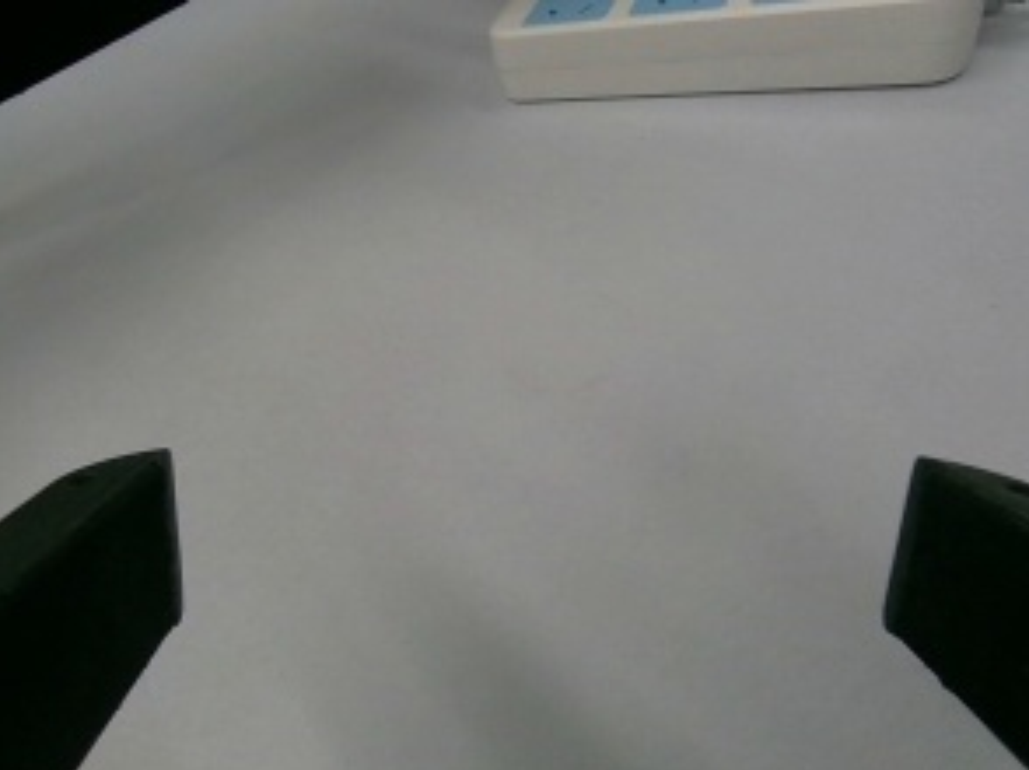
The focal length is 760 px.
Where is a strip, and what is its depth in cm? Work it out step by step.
Location: (733, 47)
Edge pixels: (495, 50), (974, 50)
Span in pixels = 974 - 495 = 479 px
Actual span ~ 16.1 cm
Depth = focal length * actual span / span in pixels = 760 * 16.1 / 479 = 25.5 cm
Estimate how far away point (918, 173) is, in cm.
22.0
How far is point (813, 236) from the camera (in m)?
0.216
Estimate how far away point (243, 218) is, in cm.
31.9
